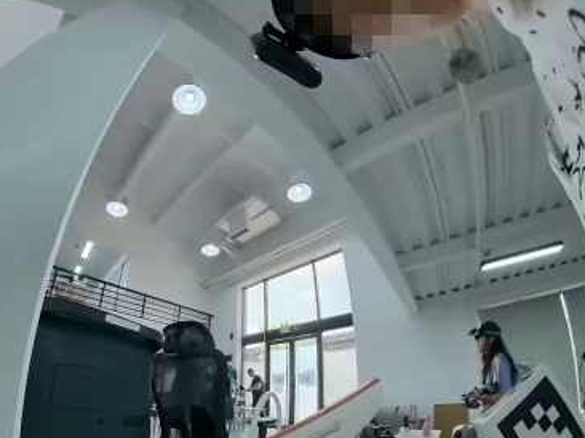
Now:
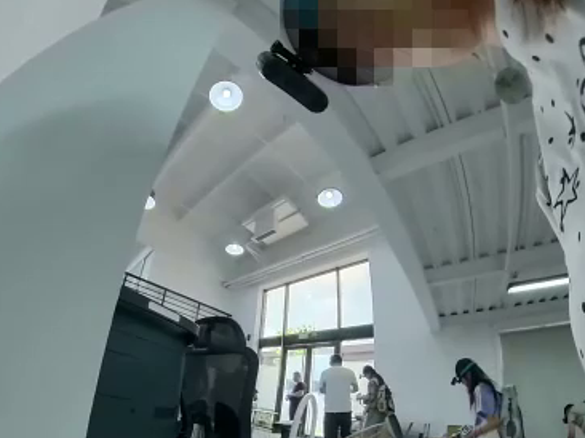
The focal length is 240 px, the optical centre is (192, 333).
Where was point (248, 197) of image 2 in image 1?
[219, 197]
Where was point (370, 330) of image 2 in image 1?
[349, 318]
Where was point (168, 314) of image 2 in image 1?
[129, 324]
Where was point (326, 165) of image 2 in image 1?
[290, 161]
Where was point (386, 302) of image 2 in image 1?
[363, 290]
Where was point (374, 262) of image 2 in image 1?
[348, 252]
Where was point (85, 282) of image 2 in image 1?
[0, 315]
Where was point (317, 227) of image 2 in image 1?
[289, 222]
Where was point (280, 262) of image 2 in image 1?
[256, 260]
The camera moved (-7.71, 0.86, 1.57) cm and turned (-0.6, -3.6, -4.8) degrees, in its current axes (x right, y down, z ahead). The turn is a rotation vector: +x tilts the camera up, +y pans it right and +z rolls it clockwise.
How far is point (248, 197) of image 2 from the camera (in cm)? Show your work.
Match in image 1: (219, 197)
Lens distortion: too large to triangulate
Estimated depth: about 515.2 cm
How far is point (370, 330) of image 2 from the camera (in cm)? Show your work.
Match in image 1: (349, 318)
Lens distortion: too large to triangulate
Estimated depth: about 438.2 cm
